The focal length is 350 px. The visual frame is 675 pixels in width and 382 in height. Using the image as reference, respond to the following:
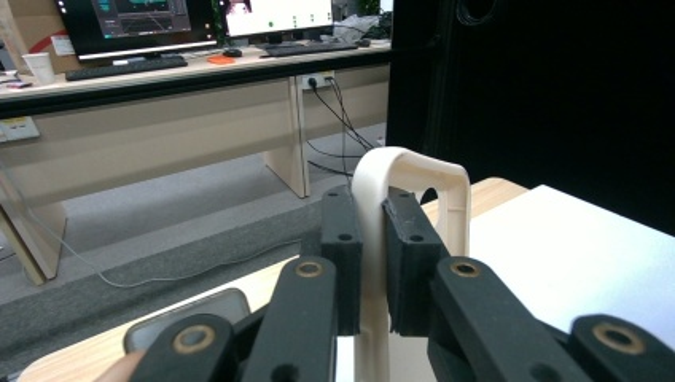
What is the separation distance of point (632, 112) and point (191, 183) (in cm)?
208.2

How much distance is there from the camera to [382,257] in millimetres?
95

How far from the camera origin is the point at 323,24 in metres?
1.91

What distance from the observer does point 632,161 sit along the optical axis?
930 millimetres

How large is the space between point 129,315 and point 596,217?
1.41 metres

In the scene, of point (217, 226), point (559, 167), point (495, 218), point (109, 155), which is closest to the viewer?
point (495, 218)

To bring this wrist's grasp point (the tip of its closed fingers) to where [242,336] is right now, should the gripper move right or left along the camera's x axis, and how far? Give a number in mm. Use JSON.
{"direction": "left", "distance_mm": 28}

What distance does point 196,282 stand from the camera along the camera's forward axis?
1377mm

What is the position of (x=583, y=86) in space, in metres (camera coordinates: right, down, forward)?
(0.712, -0.302, 0.987)

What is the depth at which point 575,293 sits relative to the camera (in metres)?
0.41

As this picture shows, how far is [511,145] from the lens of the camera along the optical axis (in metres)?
1.25

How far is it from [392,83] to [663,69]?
847mm

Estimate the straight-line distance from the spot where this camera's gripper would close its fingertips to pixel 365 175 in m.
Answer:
0.01

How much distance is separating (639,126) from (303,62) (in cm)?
97.1

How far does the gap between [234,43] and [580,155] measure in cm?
161.1

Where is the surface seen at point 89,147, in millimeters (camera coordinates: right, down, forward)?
(-946, -170, 1315)

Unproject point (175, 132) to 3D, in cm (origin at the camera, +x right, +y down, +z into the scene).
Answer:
(-67.9, -24.8, 145.5)

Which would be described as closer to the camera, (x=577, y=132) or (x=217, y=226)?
(x=577, y=132)

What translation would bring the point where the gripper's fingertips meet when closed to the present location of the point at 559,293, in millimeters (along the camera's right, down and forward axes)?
(257, 115, 296)

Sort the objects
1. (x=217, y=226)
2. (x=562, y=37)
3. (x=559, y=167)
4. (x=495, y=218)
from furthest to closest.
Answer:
(x=217, y=226), (x=559, y=167), (x=562, y=37), (x=495, y=218)

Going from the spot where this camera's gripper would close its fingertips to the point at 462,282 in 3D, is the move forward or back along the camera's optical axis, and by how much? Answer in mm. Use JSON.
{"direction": "back", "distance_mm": 47}

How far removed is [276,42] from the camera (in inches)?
73.59

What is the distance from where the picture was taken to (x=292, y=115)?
1.69 metres

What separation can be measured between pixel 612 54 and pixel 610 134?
8.35 inches

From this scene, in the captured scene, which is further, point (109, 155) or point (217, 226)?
point (217, 226)

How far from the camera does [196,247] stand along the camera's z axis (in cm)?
157.2

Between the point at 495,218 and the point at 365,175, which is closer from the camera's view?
the point at 365,175
